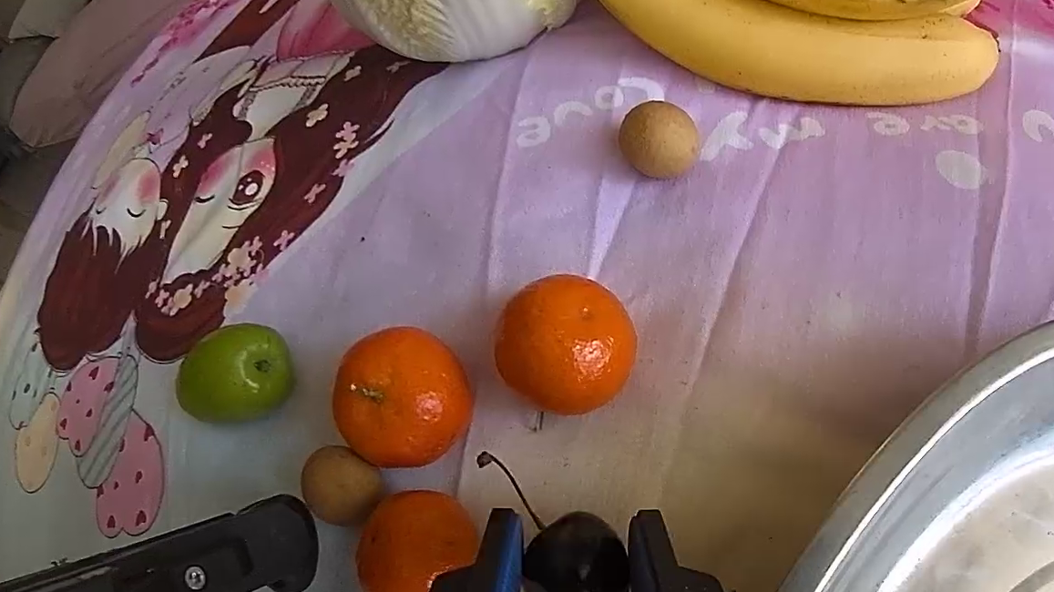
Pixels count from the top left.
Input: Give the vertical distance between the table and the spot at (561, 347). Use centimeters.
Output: 2
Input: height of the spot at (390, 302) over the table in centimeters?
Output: 0
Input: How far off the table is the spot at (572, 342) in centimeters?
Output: 2
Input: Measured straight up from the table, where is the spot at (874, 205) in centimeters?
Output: 0
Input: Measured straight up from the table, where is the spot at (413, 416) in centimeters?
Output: 2
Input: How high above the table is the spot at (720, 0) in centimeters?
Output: 3
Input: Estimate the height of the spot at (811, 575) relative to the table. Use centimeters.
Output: 3
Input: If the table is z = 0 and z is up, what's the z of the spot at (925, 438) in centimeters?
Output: 3
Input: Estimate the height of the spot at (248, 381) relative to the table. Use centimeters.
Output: 2
